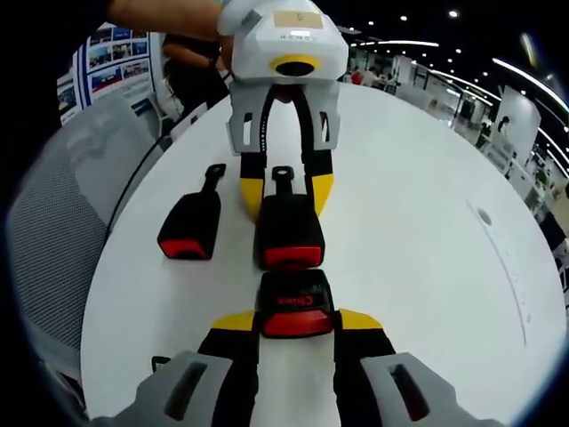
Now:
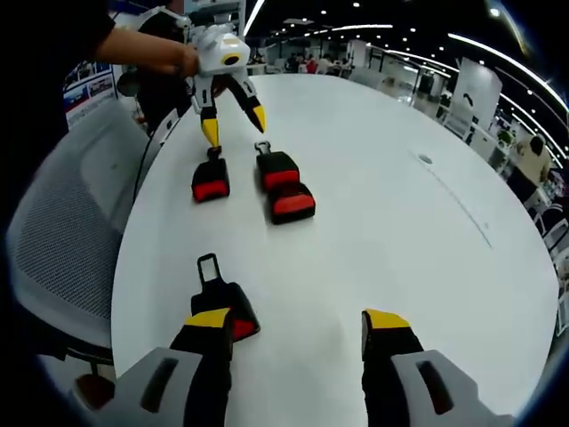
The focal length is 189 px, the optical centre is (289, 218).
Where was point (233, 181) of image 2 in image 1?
[222, 231]
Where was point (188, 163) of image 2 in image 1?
[179, 186]
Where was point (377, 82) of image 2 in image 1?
[424, 102]
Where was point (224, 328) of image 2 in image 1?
on the gripper
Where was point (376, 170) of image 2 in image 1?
[432, 240]
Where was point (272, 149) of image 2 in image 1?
[293, 186]
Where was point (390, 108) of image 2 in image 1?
[442, 136]
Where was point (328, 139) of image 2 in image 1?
[374, 177]
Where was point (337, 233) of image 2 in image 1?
hidden
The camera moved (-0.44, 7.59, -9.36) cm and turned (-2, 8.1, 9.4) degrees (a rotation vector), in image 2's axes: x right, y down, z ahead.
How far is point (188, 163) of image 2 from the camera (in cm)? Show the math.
Match in image 1: (179, 186)
Lens distortion: too large to triangulate
Estimated depth ≈ 29.3 cm
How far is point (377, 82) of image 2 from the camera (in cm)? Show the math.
Match in image 1: (424, 102)
Lens distortion: too large to triangulate
Estimated depth ≈ 103.3 cm
